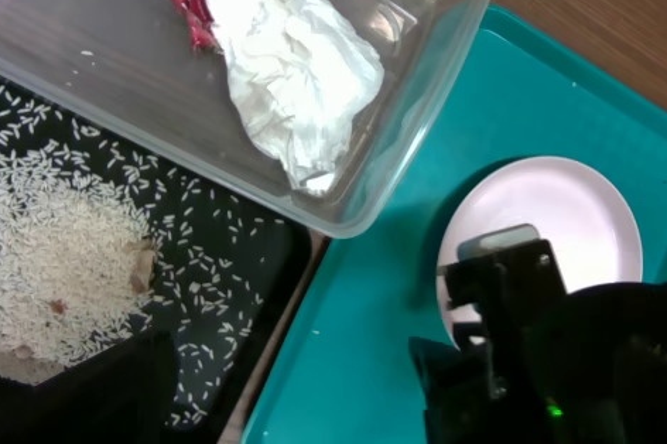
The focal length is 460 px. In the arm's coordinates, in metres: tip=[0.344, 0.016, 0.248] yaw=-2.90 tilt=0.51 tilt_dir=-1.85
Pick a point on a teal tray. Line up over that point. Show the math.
Teal tray: pixel (533, 105)
Going straight down, the gripper lands at: (305, 228)
Gap right in the picture ~ 0.186 m
Gap up in the picture ~ 0.102 m
Picture right, in the arm's axes = (cos(yaw), sin(yaw)) = (cos(-2.90), sin(-2.90)) = (-0.971, -0.239)
Picture up, in the arm's axes = (-sin(yaw), cos(yaw)) = (0.239, -0.971)
Move = gap right * picture right + gap up * picture up = 0.186 * (-0.971, -0.239) + 0.102 * (0.239, -0.971) = (-0.156, -0.143) m
Goal = tip + move = (0.344, 0.016) + (-0.156, -0.143) = (0.188, -0.127) m
Distance to move = sqrt((-0.156)**2 + (-0.143)**2) = 0.212 m
Lined up before moving (within 0.02 m)? 0.212 >= 0.02, so no
